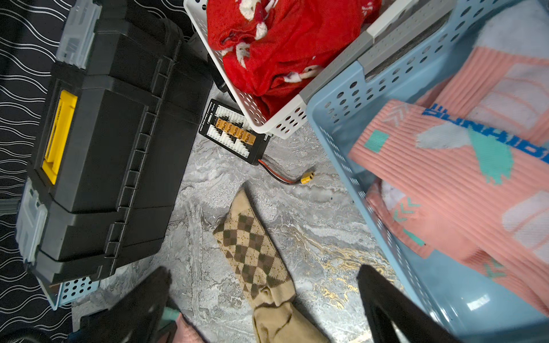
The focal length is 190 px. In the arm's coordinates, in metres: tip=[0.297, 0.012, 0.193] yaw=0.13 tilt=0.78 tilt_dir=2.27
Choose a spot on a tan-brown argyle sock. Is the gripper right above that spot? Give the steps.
Tan-brown argyle sock: at (244, 242)
Where the gripper would land: (333, 231)
Error right in the image ≈ -0.136 m
Error up in the image ≈ -0.024 m
Image right, in the arm's axes = (cos(yaw), sin(yaw)) = (cos(0.13), sin(0.13)) = (0.992, 0.130)
Image up, in the arm's axes = (-sin(yaw), cos(yaw)) = (-0.130, 0.992)
Move = error right × image right + error up × image up = -0.136 × (0.992, 0.130) + (-0.024) × (-0.130, 0.992) = (-0.132, -0.041) m
Goal = tip + move = (0.297, 0.012) + (-0.132, -0.041) = (0.165, -0.029) m
Length of the move = √((-0.132)² + (-0.041)²) = 0.138 m
Lined up (within 0.02 m)? 0.138 ≥ 0.02, so no
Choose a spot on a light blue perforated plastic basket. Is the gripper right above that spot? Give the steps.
Light blue perforated plastic basket: at (479, 311)
Where the gripper would land: (333, 231)
Error right in the image ≈ 0.132 m
Error up in the image ≈ -0.061 m
Image right, in the arm's axes = (cos(yaw), sin(yaw)) = (cos(0.13), sin(0.13)) = (0.992, 0.130)
Image up, in the arm's axes = (-sin(yaw), cos(yaw)) = (-0.130, 0.992)
Move = error right × image right + error up × image up = 0.132 × (0.992, 0.130) + (-0.061) × (-0.130, 0.992) = (0.139, -0.043) m
Goal = tip + move = (0.297, 0.012) + (0.139, -0.043) = (0.436, -0.031) m
Length of the move = √(0.139² + (-0.043)²) = 0.145 m
Lined up (within 0.02 m)? 0.145 ≥ 0.02, so no
